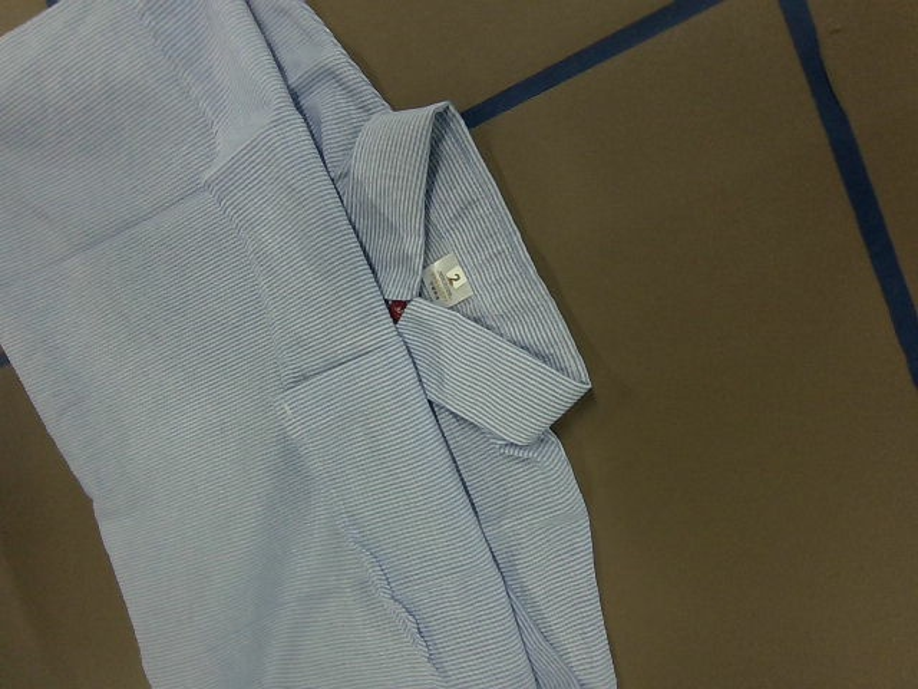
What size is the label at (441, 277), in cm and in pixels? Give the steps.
Real span ≈ 2.3 cm
Edges: (434, 263), (455, 304)
Apparent span = √((455 - 434)² + (304 - 263)²) = 46 px
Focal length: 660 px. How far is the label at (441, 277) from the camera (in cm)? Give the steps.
Distance = focal length × real span / apparent span = 660 × 2.3 / 46 = 33.0 cm
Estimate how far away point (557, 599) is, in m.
0.351
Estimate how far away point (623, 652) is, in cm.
34.9
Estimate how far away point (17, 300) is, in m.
0.434
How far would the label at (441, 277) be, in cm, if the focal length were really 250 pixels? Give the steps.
Distance = focal length × real span / apparent span = 250 × 2.3 / 46 = 12.5 cm
